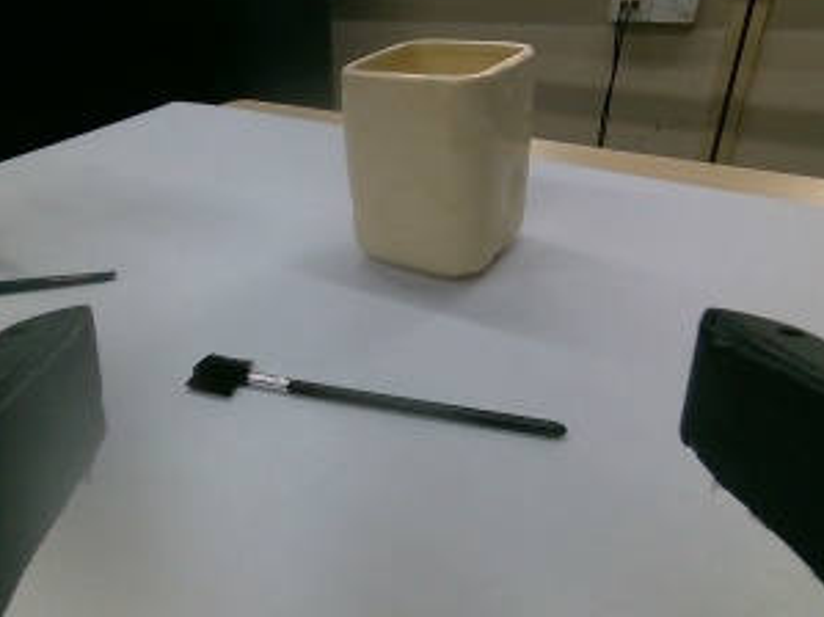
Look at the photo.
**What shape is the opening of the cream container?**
Square with rounded corners

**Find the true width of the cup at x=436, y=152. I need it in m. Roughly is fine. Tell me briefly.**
Something like 0.10 metres.

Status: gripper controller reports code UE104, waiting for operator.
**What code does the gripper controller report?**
The gripper controller reports code UE104.

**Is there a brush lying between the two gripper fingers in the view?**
Yes, a brush is lying between them.

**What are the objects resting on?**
A pale, flat tabletop

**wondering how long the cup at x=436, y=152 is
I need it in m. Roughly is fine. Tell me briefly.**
I'd guess 0.14 metres.

